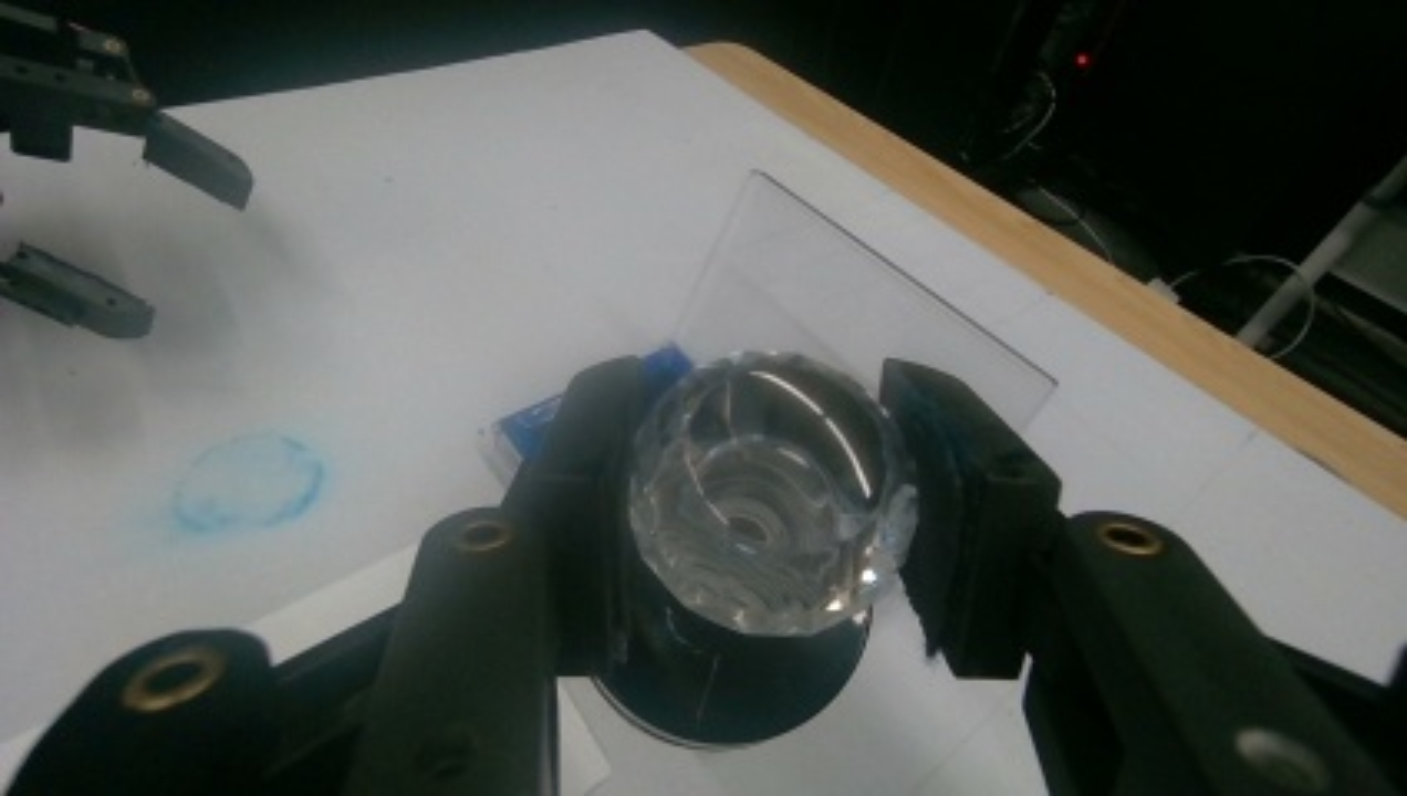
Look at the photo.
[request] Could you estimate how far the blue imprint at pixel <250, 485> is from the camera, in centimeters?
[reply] About 26.0 cm.
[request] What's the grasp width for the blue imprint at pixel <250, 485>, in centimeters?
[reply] About 4.7 cm.
